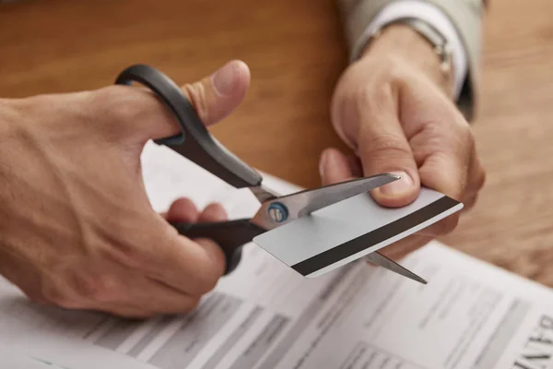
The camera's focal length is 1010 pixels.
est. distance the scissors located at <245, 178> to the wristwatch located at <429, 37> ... 212 millimetres.
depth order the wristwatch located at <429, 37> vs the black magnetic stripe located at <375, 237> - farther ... The wristwatch.
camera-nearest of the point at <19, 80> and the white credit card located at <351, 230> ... The white credit card located at <351, 230>.
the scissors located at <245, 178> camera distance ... 482 millimetres.
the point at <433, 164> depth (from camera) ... 481 millimetres.
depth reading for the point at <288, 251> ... 423 millimetres.
